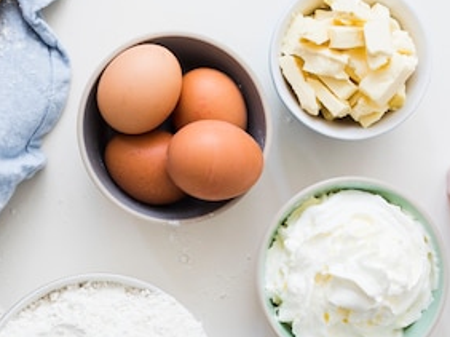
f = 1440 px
the bowl of eggs at column 173, row 126 depth estimate (millimeters):
889
the bowl of whipped cream at column 351, row 275 depth from viewpoint (millimeters):
857
the butter slice at column 299, row 83 range from camera (millimeters):
881
depth reading for the brown egg at column 214, row 160 (millimeters):
827
pixel column 149, row 163 depth (from camera) (millimeters):
867
range to pixel column 29, row 154 (millimeters):
918
